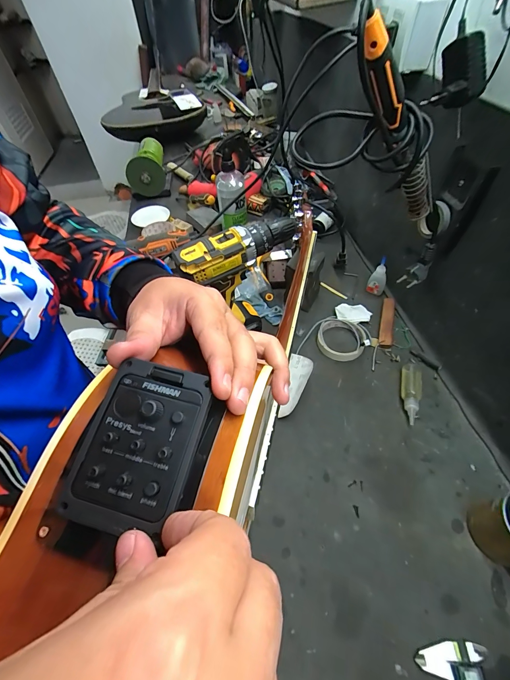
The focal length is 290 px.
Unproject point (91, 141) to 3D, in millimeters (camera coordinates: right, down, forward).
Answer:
(-1173, -1419, 2106)

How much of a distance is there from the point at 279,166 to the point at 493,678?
1038 mm

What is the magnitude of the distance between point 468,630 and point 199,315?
0.433 meters

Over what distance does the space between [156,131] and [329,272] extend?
892 millimetres

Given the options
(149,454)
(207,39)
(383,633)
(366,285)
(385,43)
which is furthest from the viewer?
(207,39)

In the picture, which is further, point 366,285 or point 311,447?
point 366,285

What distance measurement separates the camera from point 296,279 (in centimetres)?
60.8

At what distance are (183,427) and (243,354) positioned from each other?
53 mm

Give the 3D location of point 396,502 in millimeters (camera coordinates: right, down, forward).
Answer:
(188, 216, 392)

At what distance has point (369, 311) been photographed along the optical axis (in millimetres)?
578

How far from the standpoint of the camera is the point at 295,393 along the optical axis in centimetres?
47.0

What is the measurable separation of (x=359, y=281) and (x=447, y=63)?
0.362 metres

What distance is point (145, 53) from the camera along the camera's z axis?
1863 millimetres

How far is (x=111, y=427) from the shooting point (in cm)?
15.0

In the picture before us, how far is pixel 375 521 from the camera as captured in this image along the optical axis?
0.381m

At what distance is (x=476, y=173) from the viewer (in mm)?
363

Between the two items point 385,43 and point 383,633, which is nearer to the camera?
point 385,43

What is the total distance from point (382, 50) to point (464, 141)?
0.642ft

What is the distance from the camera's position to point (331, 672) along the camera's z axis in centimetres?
30.6

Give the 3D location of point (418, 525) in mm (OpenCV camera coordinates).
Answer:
(208, 236, 376)

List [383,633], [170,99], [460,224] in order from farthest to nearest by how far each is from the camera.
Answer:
[170,99]
[460,224]
[383,633]

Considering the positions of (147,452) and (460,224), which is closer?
(147,452)

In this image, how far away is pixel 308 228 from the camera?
542 millimetres
